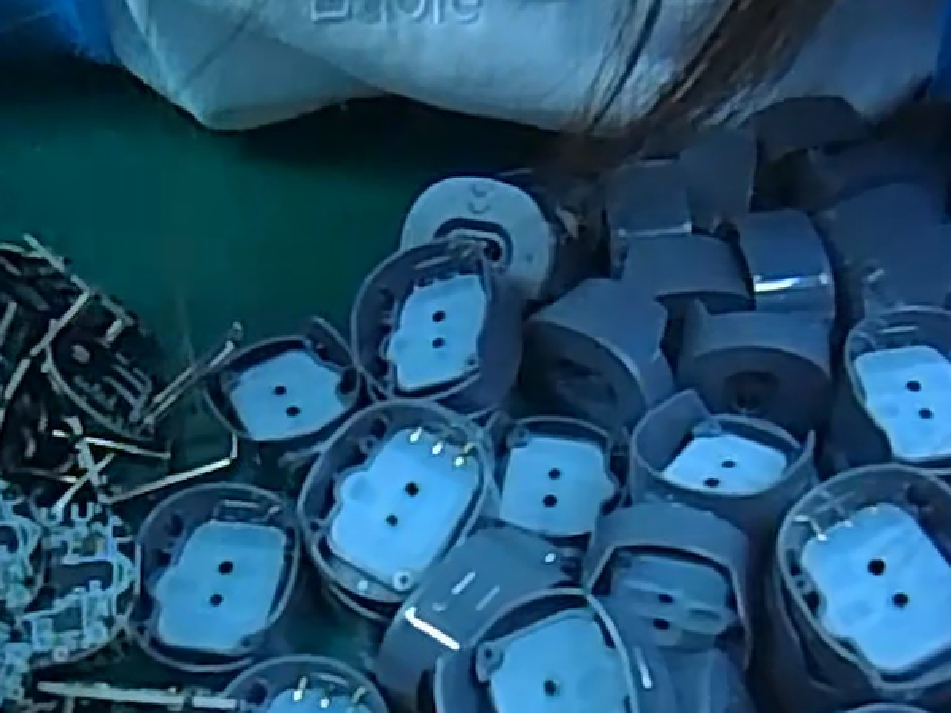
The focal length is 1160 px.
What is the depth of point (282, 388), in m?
0.196
